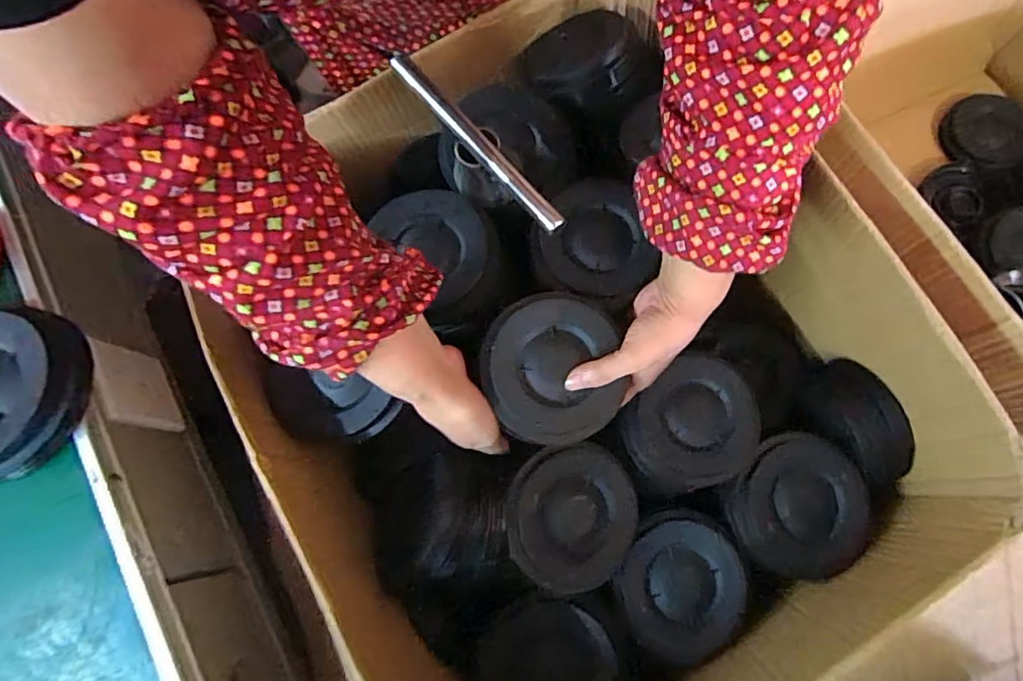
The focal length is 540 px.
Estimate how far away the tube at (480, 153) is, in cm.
43.3
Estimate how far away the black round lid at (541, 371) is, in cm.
44.8
